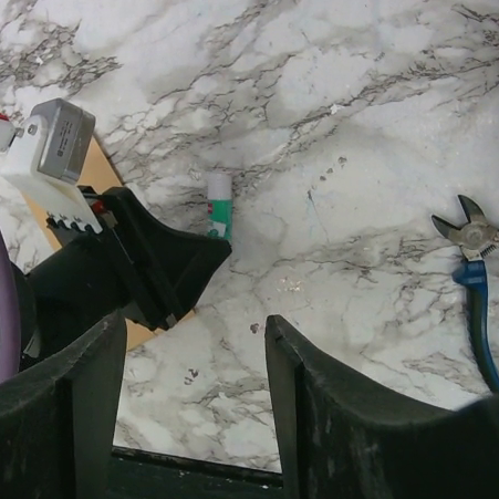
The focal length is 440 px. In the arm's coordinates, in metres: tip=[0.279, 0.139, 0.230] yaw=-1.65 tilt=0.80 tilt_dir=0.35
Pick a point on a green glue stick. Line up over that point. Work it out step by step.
Green glue stick: pixel (219, 182)
Where the gripper would land: (313, 251)
Error right in the picture ≈ -0.077 m
Error up in the picture ≈ 0.056 m
Picture right, in the arm's axes = (cos(yaw), sin(yaw)) = (cos(-1.65), sin(-1.65)) = (-0.079, -0.997)
Picture up, in the arm's axes = (-sin(yaw), cos(yaw)) = (0.997, -0.079)
Move = error right × picture right + error up × picture up = -0.077 × (-0.079, -0.997) + 0.056 × (0.997, -0.079) = (0.062, 0.072) m
Target = tip + move = (0.279, 0.139) + (0.062, 0.072) = (0.341, 0.211) m
Length of the move = √(0.062² + 0.072²) = 0.095 m
Lined up before the move (within 0.02 m)? 0.095 ≥ 0.02, so no
